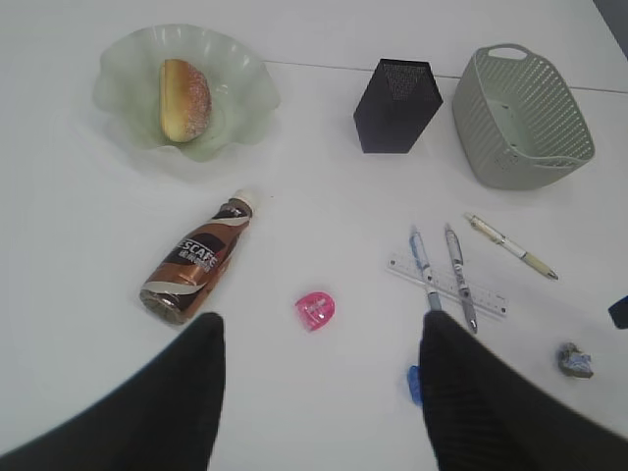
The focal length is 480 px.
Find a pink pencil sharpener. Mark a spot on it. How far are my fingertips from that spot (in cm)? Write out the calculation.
Where the fingertips would meet: pixel (323, 346), depth: about 12.0 cm
Pink pencil sharpener: pixel (314, 309), depth: about 53.0 cm
Forward = object depth - fingertip depth = 53.0 - 12.0 = 41.0 cm
Right of the fingertips: about -0.3 cm
Down from the fingertips: about 6.7 cm
Straight-line distance = sqrt(forward^2 + right^2 + down^2) = sqrt(41.0^2 + (-0.3)^2 + 6.7^2) = 41.5 cm
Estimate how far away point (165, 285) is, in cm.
46.2
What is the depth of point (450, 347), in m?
0.097
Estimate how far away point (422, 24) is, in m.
0.863
